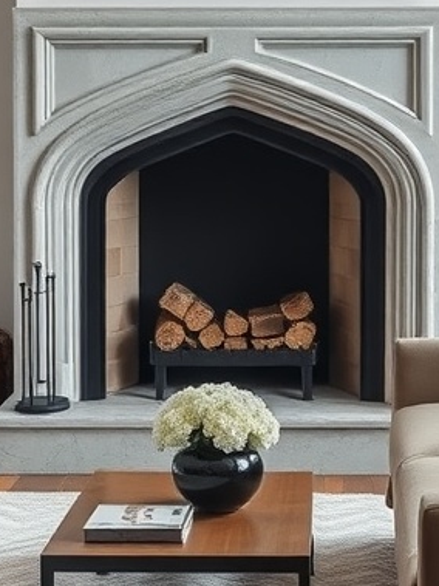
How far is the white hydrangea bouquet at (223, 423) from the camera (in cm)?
377.9
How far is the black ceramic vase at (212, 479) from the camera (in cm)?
379.7
